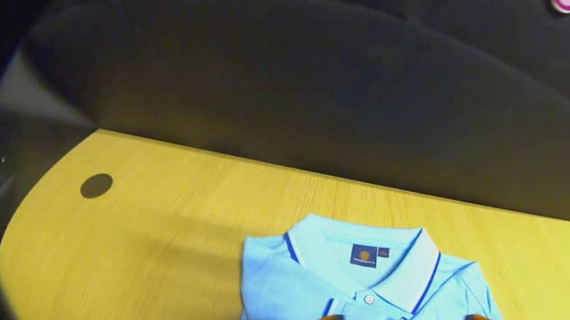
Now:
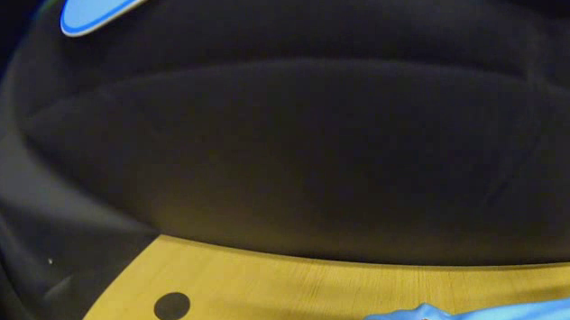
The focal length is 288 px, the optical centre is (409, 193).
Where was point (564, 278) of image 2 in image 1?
[440, 214]
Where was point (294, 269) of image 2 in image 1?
[206, 162]
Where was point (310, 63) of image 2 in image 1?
out of view
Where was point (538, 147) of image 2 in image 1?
[410, 75]
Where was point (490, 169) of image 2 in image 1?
[369, 85]
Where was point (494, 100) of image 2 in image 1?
[379, 33]
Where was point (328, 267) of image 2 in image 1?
[234, 163]
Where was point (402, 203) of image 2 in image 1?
[299, 104]
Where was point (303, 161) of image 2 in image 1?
[236, 61]
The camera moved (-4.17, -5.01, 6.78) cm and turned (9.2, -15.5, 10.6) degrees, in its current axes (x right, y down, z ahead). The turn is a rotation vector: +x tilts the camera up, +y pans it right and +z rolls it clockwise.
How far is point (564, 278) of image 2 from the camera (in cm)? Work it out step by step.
In image 1: (440, 214)
Lens distortion: too large to triangulate
Depth by eye ≈ 30.9 cm
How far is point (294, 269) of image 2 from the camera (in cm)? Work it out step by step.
In image 1: (206, 162)
Lens distortion: too large to triangulate
Depth by eye ≈ 30.6 cm
